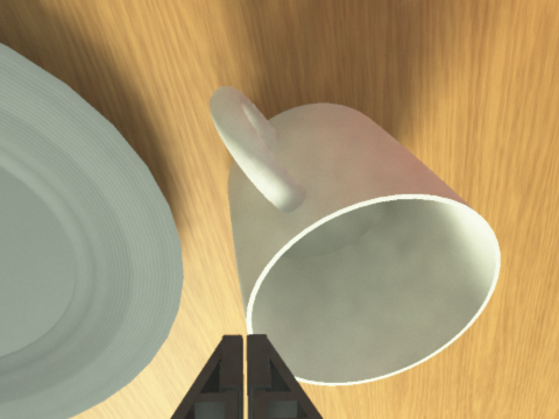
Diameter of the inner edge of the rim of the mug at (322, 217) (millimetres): 83
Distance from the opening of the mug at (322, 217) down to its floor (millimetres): 70
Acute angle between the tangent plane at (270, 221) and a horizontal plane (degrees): 88
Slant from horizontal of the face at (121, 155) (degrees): 12
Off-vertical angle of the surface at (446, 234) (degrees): 2
